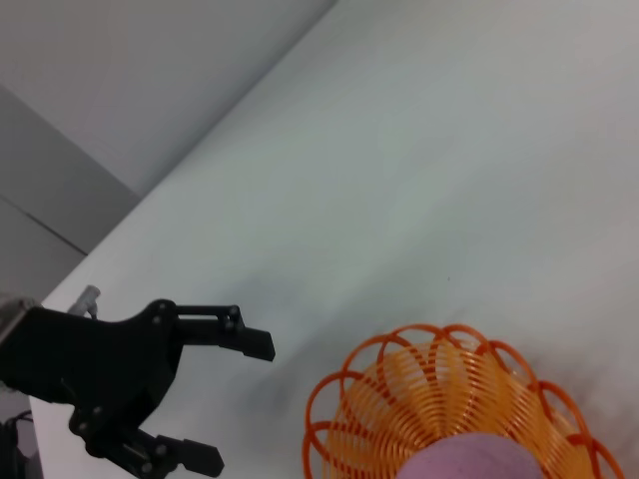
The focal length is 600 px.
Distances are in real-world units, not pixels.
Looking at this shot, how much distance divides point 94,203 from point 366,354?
2.695ft

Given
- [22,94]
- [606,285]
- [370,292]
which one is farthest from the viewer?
[22,94]

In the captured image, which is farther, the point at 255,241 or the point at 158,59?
the point at 158,59

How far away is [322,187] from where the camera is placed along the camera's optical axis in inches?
19.99

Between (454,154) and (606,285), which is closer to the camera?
(606,285)

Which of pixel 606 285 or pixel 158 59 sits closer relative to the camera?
pixel 606 285

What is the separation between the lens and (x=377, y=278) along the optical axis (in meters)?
0.41

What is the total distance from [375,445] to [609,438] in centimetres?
11.1

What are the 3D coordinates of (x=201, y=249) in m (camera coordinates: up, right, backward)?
(-0.008, -0.115, -0.558)

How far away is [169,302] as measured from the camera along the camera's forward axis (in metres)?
0.34

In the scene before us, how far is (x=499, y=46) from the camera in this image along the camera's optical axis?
487 millimetres

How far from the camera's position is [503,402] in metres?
0.29

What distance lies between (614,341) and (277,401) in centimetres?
20.6

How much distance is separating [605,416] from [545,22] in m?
0.32

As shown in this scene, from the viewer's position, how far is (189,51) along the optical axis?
665 mm

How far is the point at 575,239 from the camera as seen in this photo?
342mm

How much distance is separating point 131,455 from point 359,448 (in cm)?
11.6

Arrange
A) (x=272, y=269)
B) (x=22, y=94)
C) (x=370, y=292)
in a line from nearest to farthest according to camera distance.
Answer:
1. (x=370, y=292)
2. (x=272, y=269)
3. (x=22, y=94)

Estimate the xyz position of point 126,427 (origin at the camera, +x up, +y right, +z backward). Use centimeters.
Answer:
(-9.6, -10.2, -31.2)

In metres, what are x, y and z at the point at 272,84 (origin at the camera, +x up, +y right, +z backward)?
(0.176, -0.061, -0.682)

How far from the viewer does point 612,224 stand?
33.5 cm

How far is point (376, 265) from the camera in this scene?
0.42 m

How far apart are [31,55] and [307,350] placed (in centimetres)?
42.5
